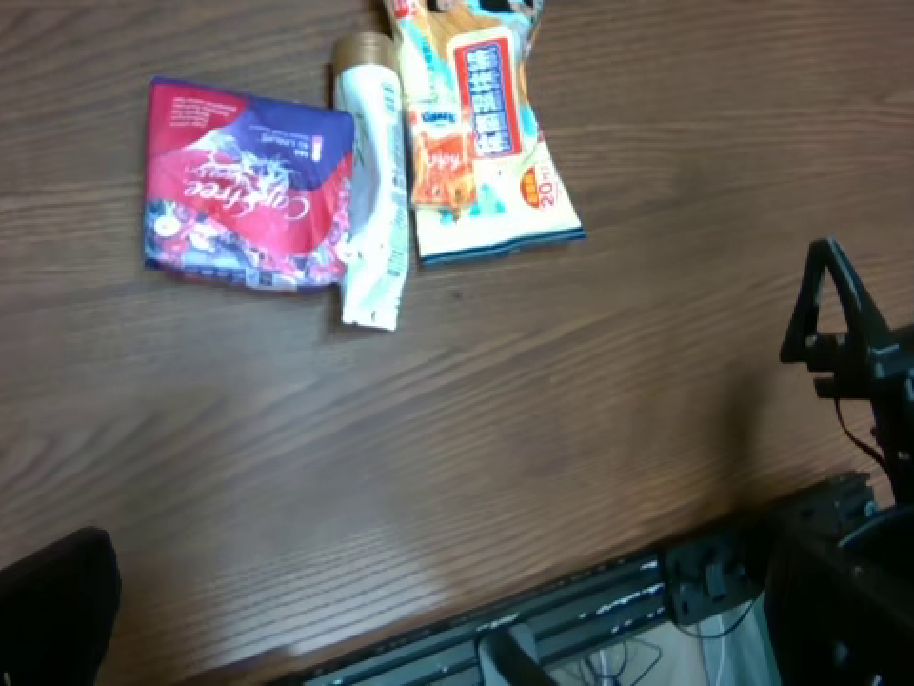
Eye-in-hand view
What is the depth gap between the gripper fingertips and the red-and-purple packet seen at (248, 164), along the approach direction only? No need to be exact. 33 centimetres
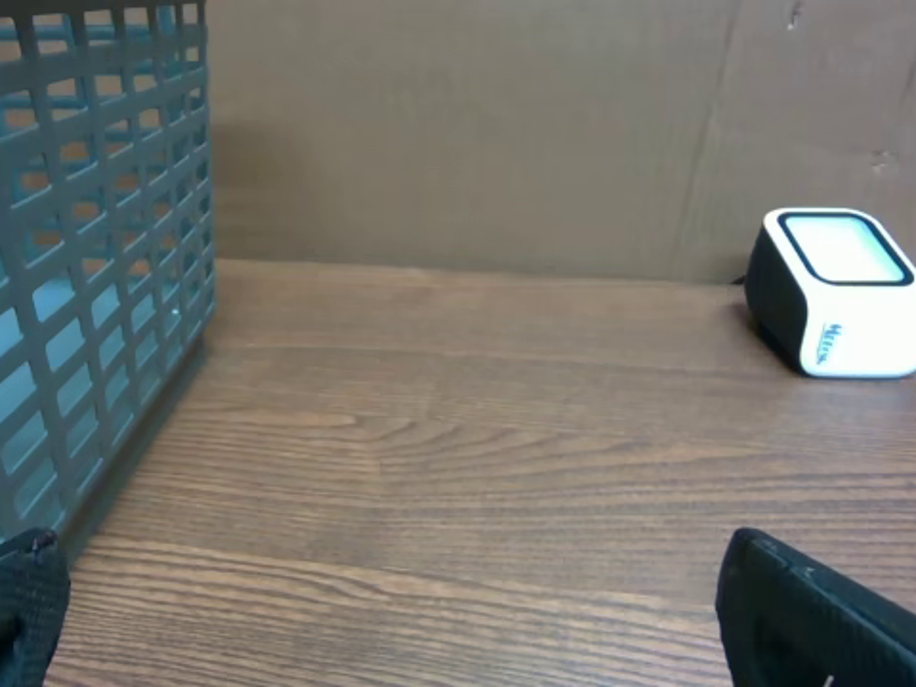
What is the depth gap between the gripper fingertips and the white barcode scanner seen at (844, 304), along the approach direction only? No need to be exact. 31 centimetres
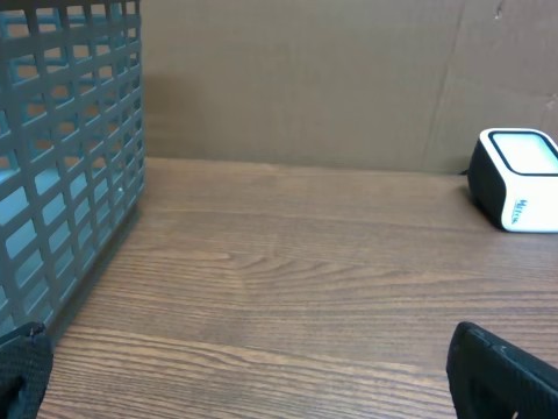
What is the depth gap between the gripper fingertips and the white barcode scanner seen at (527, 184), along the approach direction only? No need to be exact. 31 centimetres
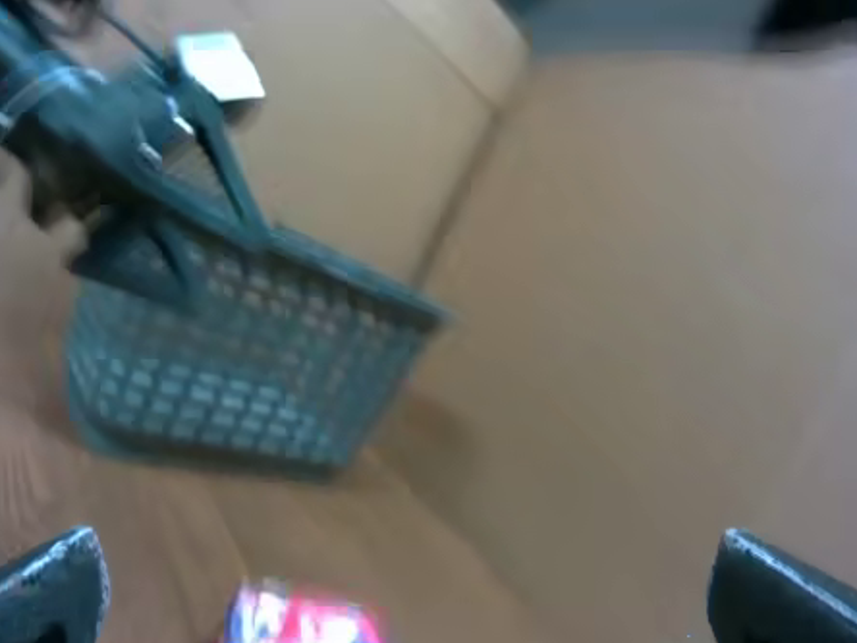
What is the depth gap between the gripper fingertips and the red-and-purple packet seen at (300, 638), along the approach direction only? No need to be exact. 23 centimetres
